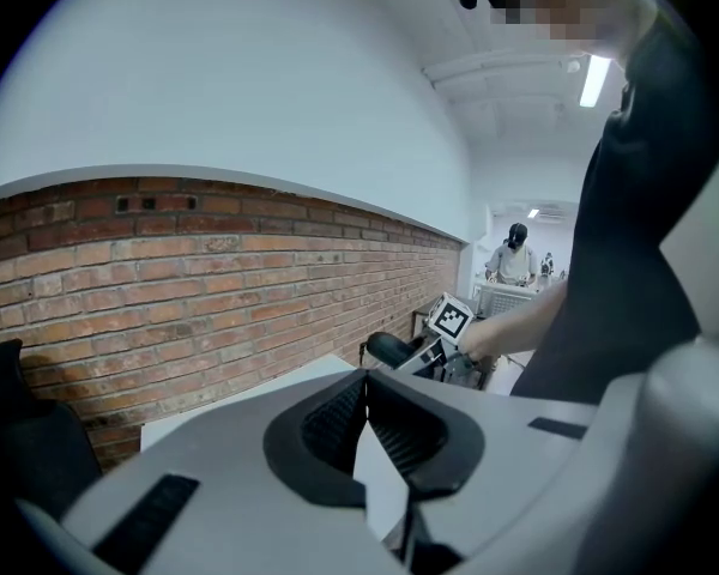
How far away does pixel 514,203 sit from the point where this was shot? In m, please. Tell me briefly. 2.02 meters, roughly.
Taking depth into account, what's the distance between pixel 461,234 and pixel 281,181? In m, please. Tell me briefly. Close to 2.19 meters.
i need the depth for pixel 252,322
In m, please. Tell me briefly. Roughly 0.55 meters.
